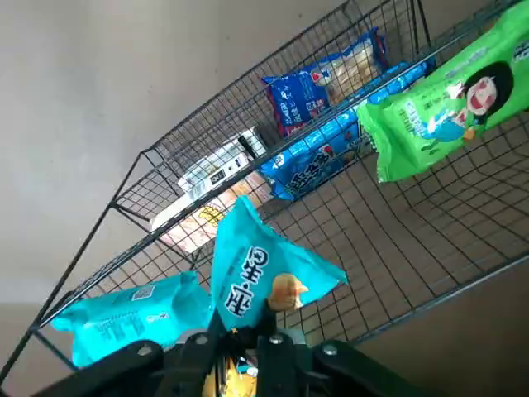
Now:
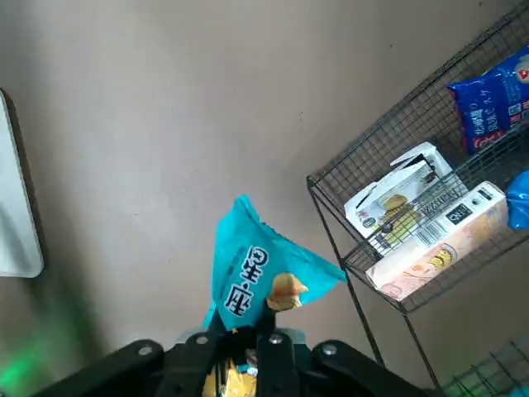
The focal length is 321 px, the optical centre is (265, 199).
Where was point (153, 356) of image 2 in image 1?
on the gripper
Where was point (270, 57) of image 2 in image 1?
[123, 32]
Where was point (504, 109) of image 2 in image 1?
[304, 104]
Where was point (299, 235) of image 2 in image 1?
[148, 199]
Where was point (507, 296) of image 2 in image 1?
hidden
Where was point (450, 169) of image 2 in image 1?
[263, 151]
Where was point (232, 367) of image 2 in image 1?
moved
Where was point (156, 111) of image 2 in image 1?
[15, 66]
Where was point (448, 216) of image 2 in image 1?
[212, 179]
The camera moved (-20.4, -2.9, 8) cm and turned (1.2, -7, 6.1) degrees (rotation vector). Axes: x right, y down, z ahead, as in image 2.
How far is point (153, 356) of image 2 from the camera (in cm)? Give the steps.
Match in image 1: it moves with the camera, so can't triangulate
Estimated depth ~ 10.1 cm
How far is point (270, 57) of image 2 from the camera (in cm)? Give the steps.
Match in image 1: (123, 32)
Lens distortion: small
With the camera's turn undone = (123, 32) rotated by (-1.2, 7, -6.1) degrees = (153, 61)
Shift in x = 153 - 270 = -117 px
Pixels from centre = 153 - 265 = -112 px
Depth = (focal length * move right - pixels from centre * move ahead) / shift = (321 * (-20.4) - (-112) * 8) / (-117) = (-6548.4 - (-896)) / (-117) = -5652.4 / (-117) = 48.3 cm
